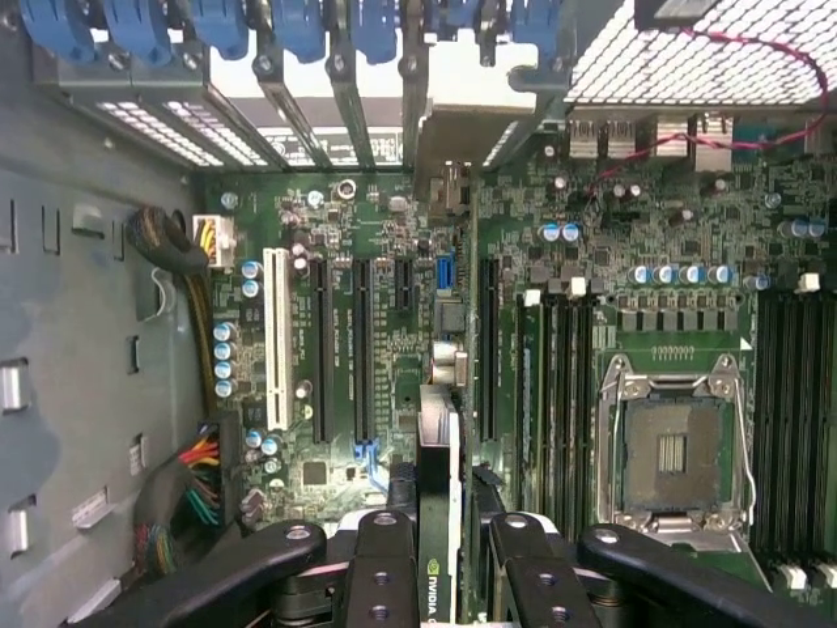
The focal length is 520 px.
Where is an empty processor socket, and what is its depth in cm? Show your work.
Location: (671, 452)
Opposite edges: (599, 437), (740, 437)
Size in pixels = 740 - 599 = 141 px
Real size: about 7.4 cm
Distance = focal length * real size / size in pixels = 520 * 7.4 / 141 = 27.3 cm
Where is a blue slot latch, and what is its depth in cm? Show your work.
Location: (300, 28)
Opposite edges: (275, 33), (323, 29)
Size in pixels = sqrt((323 - 275)^2 + (33 - 29)^2) = 48 px
Real size: about 1.2 cm
Distance = focal length * real size / size in pixels = 520 * 1.2 / 48 = 13.0 cm
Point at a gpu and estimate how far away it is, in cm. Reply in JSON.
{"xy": [441, 522], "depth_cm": 12.5}
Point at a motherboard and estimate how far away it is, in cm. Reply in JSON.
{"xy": [629, 224], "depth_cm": 25.5}
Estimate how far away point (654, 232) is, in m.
0.257
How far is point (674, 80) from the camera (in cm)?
19.3
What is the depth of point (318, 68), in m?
0.143
